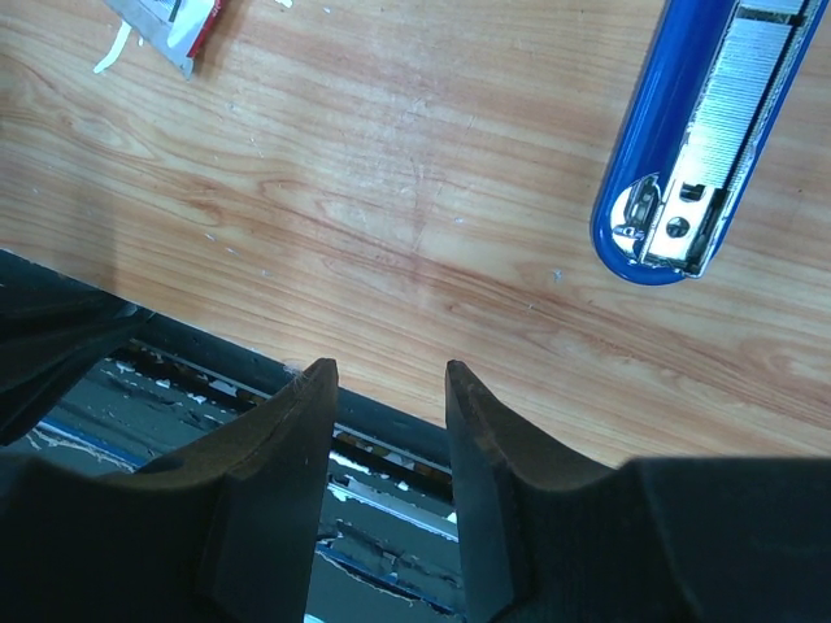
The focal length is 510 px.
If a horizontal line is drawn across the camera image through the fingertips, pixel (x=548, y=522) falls below it.
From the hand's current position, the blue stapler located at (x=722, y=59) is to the right.
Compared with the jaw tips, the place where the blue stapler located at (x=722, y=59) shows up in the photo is higher.
